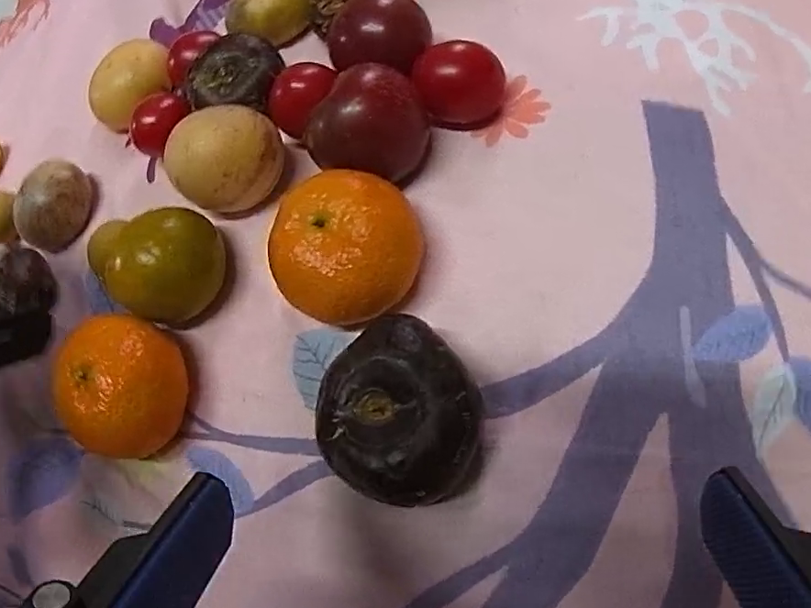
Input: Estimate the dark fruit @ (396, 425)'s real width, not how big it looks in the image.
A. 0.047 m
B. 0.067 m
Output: A
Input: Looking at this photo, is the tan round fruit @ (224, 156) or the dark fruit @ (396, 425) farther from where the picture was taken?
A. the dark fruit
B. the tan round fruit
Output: B
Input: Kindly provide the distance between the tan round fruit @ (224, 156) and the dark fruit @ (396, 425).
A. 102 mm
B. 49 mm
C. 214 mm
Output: A
